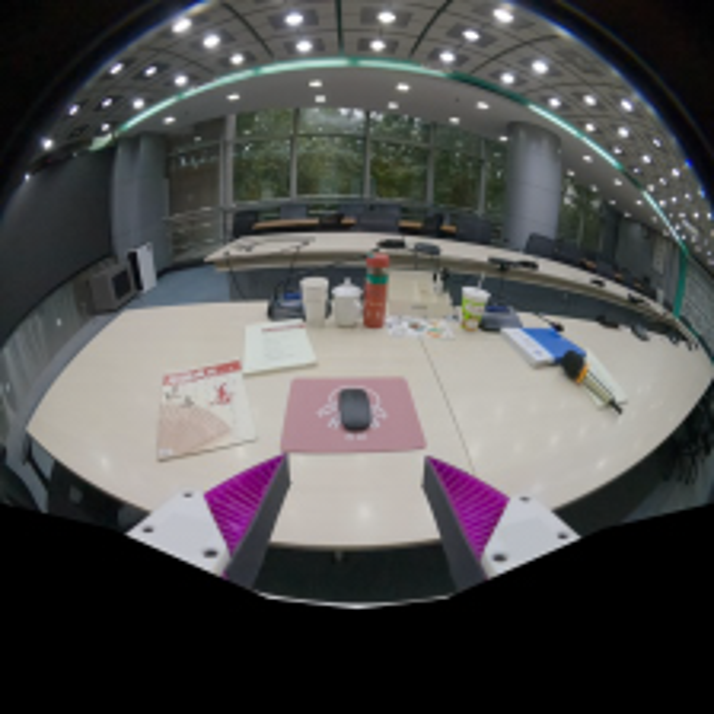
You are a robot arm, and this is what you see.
camera proximity point (540,406) vs point (409,454) ... Point (409,454).
depth of point (419,307) ... 92.5 cm.
further back: point (451,196) or point (368,419) ... Point (451,196).
camera proximity point (215,412) vs point (533,454) ... Point (533,454).
